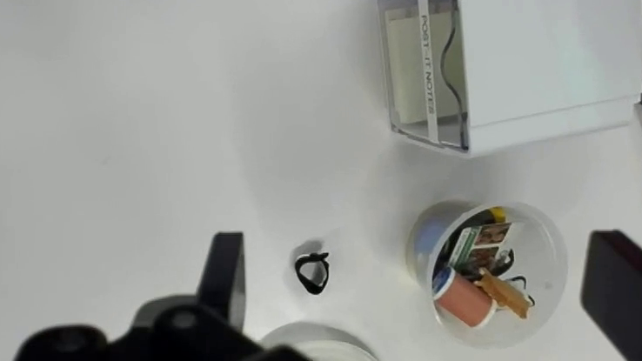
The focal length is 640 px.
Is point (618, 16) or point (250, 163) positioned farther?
point (250, 163)

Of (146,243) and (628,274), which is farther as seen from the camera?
(146,243)

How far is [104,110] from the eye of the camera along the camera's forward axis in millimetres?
458

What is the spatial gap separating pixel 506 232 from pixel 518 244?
0.016m

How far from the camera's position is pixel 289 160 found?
0.503 metres

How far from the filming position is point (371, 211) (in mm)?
530

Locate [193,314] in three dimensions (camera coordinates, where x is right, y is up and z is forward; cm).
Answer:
(-2.3, -2.4, 11.6)

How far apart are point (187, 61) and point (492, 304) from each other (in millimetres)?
291

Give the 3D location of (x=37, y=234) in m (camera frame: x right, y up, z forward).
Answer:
(-0.209, -0.040, 0.463)

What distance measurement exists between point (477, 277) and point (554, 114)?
6.04 inches

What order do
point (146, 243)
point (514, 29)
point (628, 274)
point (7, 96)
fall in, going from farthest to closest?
point (146, 243) → point (7, 96) → point (514, 29) → point (628, 274)

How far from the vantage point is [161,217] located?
484 mm

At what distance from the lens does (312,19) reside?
0.486 meters

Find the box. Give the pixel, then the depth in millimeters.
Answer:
[550,43], 385 millimeters

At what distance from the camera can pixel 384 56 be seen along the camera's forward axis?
504 mm

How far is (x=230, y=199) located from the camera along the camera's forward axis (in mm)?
496

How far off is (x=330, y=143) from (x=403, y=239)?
0.350 ft

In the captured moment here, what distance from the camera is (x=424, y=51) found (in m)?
0.408
